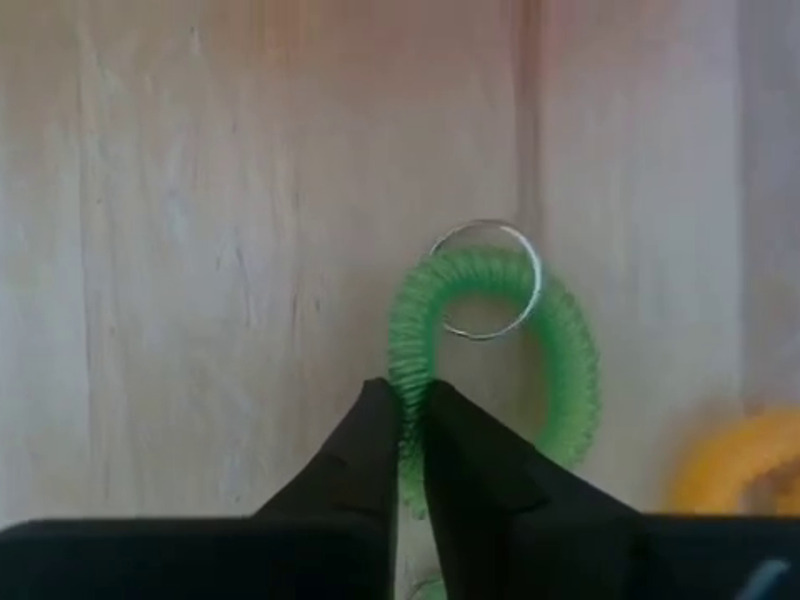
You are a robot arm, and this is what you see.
I need to center on the orange keychain. Shift left or right?
Right.
What vertical jog, in the gripper frame, puts the fingertips in line with the orange keychain? Roughly is fine. Don't use digits.
Down one centimetre.
